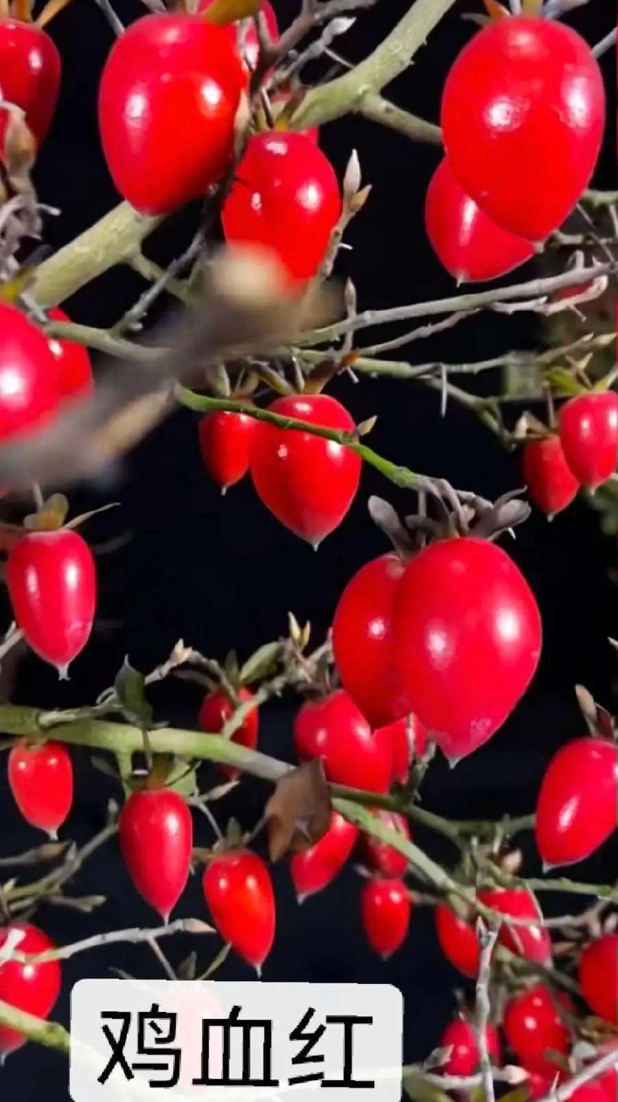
**Question:** which one is more distant the dried brown leaf at x=298, y=810 or the glossy red fruit at x=524, y=121
**Answer:** the dried brown leaf

**Question:** i need the depth for the green leaf at x=132, y=694
**Answer:** roughly 233mm

**Question:** From where this photo was taken, how far away is the surface at x=485, y=585?
**Answer:** roughly 207mm

**Question:** How far from the camera would you say the surface at x=326, y=363 is?
**Answer:** roughly 221mm

**Question:** How far is it from the dried brown leaf at x=298, y=810 over to the glossy red fruit at x=524, y=121?
**Answer:** roughly 102mm

**Question:** How much distance lies between the green leaf at x=132, y=694 and the surface at x=159, y=807, point to point?
**Answer:** roughly 17mm

**Question:** Is distance camera to the surface at x=111, y=558 smaller than 470mm? (Y/N)
**Answer:** Y

